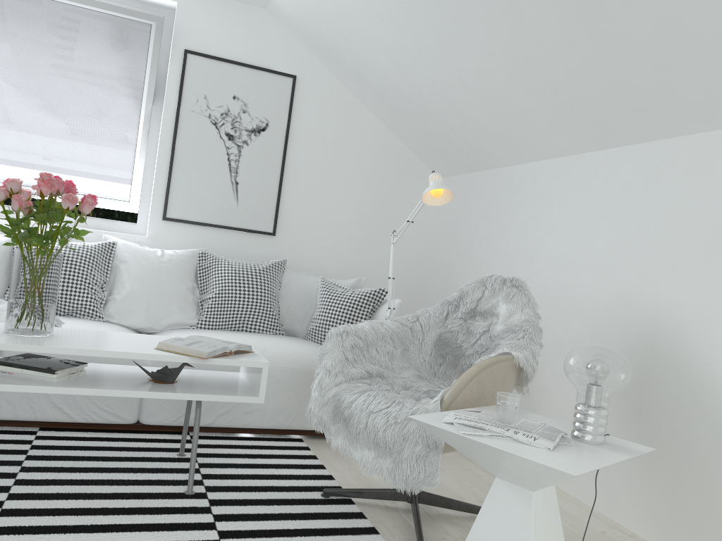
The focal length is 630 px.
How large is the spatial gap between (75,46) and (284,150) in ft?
4.51

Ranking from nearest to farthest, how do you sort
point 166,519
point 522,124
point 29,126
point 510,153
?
1. point 166,519
2. point 522,124
3. point 510,153
4. point 29,126

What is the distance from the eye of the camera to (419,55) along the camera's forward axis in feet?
10.9

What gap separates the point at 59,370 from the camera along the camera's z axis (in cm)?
222

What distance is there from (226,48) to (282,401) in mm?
2289

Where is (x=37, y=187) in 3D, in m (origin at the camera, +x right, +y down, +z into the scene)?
(-1.12, -0.29, 2.16)

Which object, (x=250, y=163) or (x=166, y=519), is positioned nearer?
(x=166, y=519)

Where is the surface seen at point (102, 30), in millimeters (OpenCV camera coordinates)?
(-1531, -1423, 3705)

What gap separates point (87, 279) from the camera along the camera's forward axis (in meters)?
3.27

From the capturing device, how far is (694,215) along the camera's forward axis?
2.44 metres

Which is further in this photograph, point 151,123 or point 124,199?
point 124,199

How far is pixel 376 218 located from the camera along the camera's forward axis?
441 cm

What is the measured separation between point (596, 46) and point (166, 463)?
2.41m

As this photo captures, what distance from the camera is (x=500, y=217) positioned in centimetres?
374

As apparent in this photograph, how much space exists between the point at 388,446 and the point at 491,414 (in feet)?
1.40

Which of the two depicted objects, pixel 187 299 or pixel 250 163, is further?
pixel 250 163

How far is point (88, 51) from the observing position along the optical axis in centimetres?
375

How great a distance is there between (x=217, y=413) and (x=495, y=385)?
1.46 metres

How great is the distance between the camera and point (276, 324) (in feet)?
11.8

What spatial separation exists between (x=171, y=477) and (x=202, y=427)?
58cm

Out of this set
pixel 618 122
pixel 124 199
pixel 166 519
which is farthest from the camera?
pixel 124 199

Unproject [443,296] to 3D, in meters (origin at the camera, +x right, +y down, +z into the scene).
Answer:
(0.56, 0.18, 4.28)

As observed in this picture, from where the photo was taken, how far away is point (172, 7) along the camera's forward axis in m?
3.97
